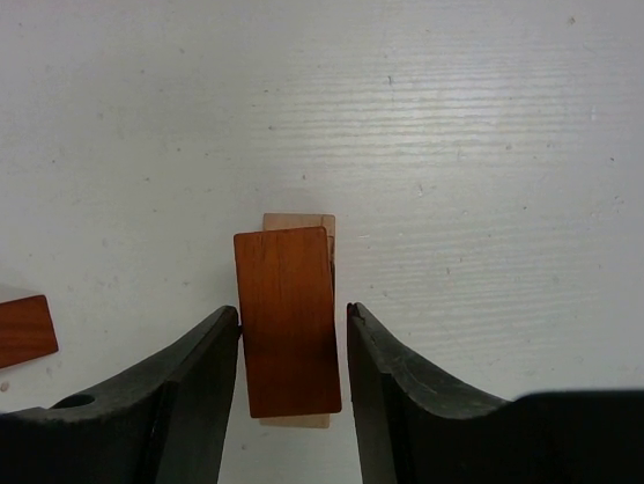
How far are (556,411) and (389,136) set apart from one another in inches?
7.62

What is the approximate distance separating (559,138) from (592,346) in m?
0.098

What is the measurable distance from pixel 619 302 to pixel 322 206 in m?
0.146

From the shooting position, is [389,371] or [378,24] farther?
[378,24]

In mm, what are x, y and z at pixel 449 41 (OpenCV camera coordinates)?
(59, -93, 216)

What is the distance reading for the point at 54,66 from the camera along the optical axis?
218 mm

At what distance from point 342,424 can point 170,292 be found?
0.340ft

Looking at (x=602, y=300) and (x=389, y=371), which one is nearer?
(x=389, y=371)

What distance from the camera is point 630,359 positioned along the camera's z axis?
214 mm

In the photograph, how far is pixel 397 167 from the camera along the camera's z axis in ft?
0.709

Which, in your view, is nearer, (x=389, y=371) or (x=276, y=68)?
(x=389, y=371)

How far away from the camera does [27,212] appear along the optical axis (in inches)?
8.56

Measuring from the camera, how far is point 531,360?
215 millimetres

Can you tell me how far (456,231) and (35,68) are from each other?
21.7 cm

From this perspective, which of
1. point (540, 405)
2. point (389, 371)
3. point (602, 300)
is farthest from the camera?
point (602, 300)

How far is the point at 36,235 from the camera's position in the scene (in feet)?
0.713

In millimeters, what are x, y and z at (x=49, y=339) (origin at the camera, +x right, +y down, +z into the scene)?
(-133, 47, 215)

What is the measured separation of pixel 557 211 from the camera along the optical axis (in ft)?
0.706

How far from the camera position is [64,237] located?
0.713 feet

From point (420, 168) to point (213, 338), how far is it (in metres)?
0.140

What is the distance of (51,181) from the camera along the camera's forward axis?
218mm

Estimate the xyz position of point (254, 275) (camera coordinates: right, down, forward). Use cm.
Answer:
(-2.1, 1.0, 14.2)

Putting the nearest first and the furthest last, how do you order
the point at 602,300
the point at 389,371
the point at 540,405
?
1. the point at 540,405
2. the point at 389,371
3. the point at 602,300
